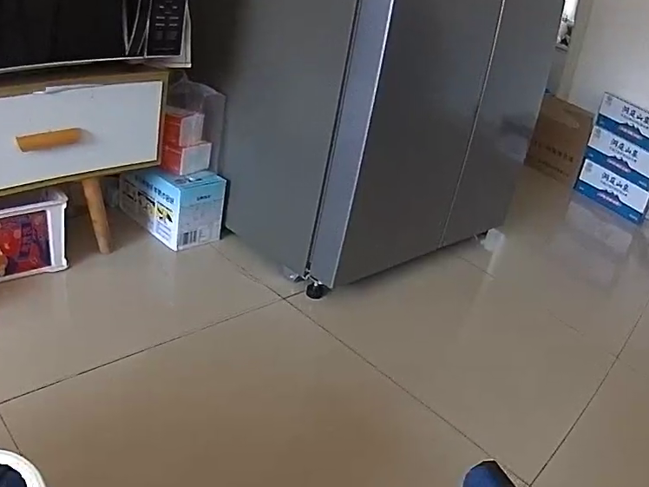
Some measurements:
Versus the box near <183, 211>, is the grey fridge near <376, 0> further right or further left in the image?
right
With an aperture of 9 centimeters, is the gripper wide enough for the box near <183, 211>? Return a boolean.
false
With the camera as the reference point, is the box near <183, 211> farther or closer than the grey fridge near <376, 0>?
farther
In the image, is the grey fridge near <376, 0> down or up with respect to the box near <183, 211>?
up
